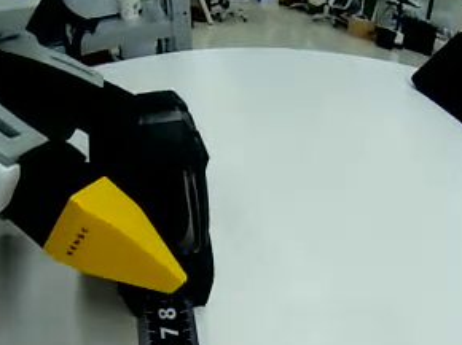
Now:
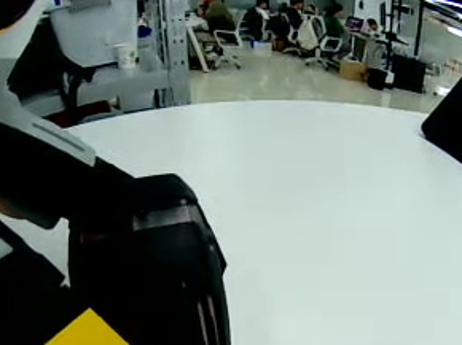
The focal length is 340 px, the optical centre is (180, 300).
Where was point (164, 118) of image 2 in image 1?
[166, 62]
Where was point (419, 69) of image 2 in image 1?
[430, 32]
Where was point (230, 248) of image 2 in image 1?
[223, 168]
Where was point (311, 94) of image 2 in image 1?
[316, 48]
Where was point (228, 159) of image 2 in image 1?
[225, 98]
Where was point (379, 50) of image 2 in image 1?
[390, 10]
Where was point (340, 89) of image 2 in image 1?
[347, 46]
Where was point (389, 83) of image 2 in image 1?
[398, 43]
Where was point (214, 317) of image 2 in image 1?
[196, 189]
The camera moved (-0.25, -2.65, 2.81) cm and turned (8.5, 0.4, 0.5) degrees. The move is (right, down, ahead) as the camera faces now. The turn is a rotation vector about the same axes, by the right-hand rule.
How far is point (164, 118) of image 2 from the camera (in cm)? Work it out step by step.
In image 1: (166, 62)
Lens distortion: too large to triangulate
Depth ≈ 36.8 cm
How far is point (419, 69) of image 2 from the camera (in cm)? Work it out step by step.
In image 1: (430, 32)
Lens distortion: too large to triangulate
Depth ≈ 281.0 cm
